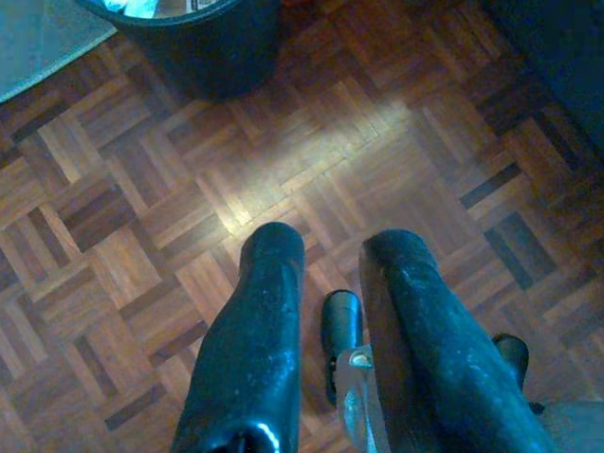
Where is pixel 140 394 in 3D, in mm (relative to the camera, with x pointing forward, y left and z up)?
(680, 285, -298)

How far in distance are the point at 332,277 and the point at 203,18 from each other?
43.5 centimetres

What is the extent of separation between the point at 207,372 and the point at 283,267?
2.6 centimetres

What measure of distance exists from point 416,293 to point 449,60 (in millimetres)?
748

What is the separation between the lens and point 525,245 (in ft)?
2.168

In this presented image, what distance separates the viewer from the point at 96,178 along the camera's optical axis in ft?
2.413

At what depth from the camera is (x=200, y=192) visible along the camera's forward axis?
2.333 ft

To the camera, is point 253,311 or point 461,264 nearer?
point 253,311

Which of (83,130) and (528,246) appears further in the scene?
(83,130)

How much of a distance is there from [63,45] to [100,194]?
0.899 ft

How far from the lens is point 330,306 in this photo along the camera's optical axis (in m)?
0.652

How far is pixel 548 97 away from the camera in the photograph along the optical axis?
0.685 metres

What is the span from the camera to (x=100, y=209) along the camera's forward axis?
729 mm

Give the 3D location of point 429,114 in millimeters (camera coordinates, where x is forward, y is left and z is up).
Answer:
(692, -229, 202)

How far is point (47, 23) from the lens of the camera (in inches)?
25.32

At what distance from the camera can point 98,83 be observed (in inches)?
29.65

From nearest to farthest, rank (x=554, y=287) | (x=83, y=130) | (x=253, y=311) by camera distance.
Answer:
(x=253, y=311)
(x=554, y=287)
(x=83, y=130)

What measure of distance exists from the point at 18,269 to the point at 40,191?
15.2 cm

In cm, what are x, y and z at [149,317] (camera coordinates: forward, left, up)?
(69.6, 27.6, -16.6)

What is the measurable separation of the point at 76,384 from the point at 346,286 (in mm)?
518

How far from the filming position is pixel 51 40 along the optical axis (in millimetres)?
673

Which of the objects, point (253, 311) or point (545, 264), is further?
point (545, 264)

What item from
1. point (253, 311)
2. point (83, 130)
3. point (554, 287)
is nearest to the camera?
point (253, 311)
